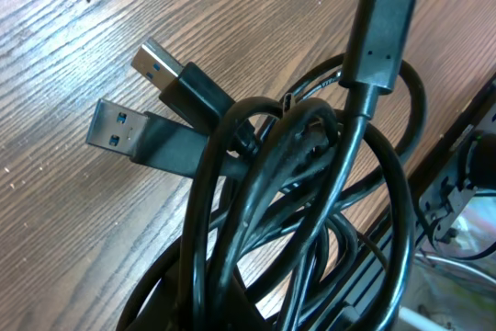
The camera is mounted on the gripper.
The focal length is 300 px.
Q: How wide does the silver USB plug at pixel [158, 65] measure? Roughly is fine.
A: 0.01 m
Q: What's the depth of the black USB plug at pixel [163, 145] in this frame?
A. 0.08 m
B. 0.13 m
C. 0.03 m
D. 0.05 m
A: A
